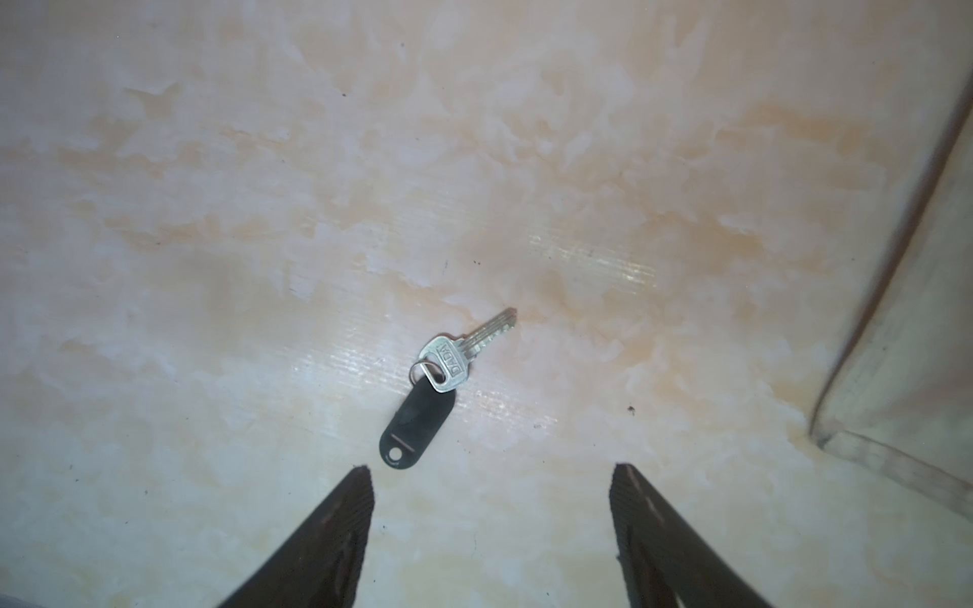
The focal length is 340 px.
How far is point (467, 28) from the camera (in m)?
0.145
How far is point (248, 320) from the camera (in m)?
0.172
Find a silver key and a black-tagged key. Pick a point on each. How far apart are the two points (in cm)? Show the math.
Silver key: at (451, 353), depth ≈ 17.0 cm
Black-tagged key: at (423, 410), depth ≈ 17.1 cm
Offset across the image ≈ 3.1 cm
Depth offset = 17.1 − 17.0 = 0.1 cm
Distance = √(offset across the image² + depth offset²) = √(3.1² + 0.1²) = 3.1 cm
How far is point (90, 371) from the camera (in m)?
0.181
